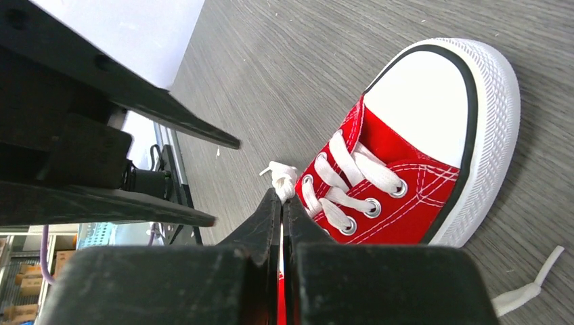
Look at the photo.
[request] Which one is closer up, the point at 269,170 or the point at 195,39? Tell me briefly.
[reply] The nearer one is the point at 269,170.
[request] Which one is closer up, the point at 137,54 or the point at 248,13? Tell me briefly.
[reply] The nearer one is the point at 248,13.
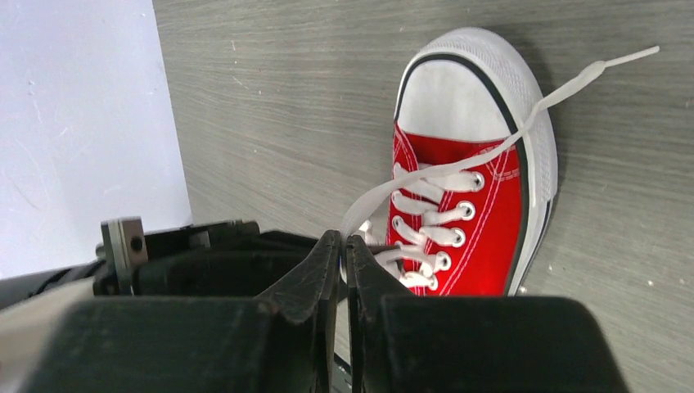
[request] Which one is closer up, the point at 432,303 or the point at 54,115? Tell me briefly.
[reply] The nearer one is the point at 432,303.
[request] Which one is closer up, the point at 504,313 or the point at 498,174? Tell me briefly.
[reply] The nearer one is the point at 504,313.
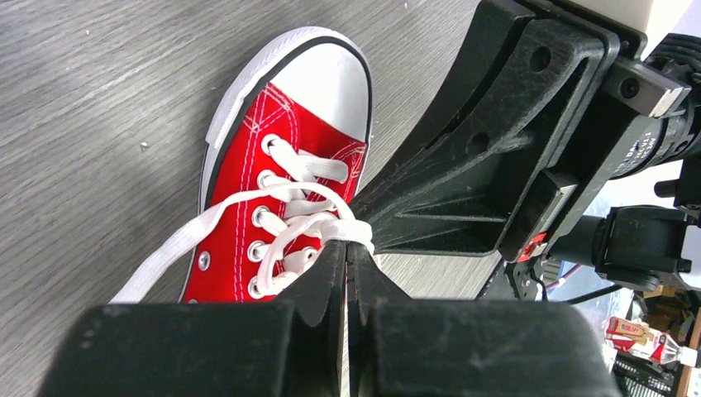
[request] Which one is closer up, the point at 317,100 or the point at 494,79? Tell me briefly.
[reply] The nearer one is the point at 494,79.
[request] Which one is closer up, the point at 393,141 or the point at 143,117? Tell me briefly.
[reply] The nearer one is the point at 143,117.
